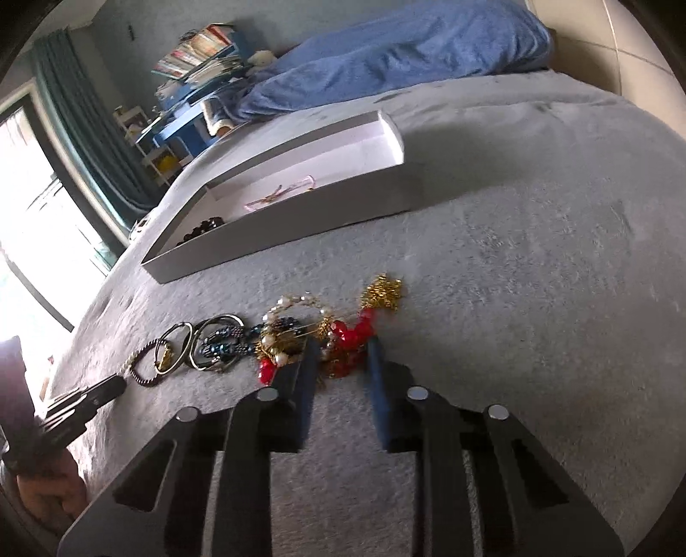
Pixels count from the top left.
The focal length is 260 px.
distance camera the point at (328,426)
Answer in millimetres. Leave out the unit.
101
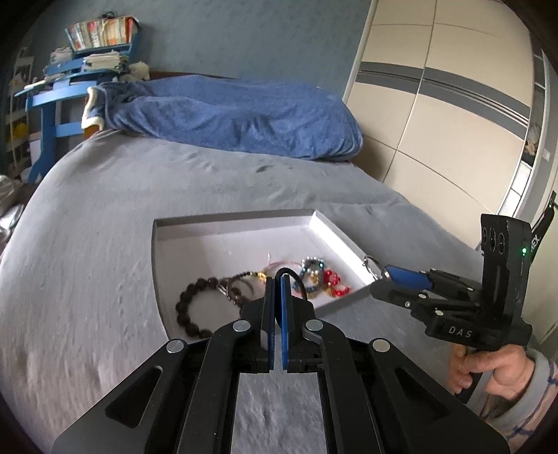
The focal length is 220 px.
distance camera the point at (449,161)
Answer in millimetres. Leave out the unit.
992
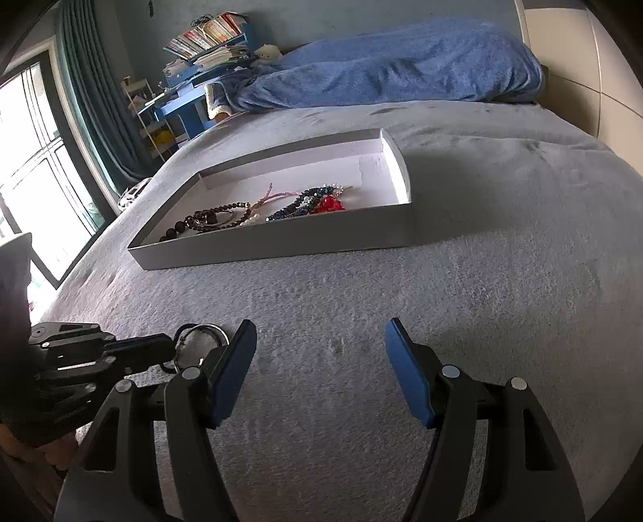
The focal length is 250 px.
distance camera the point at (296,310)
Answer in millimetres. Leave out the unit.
157
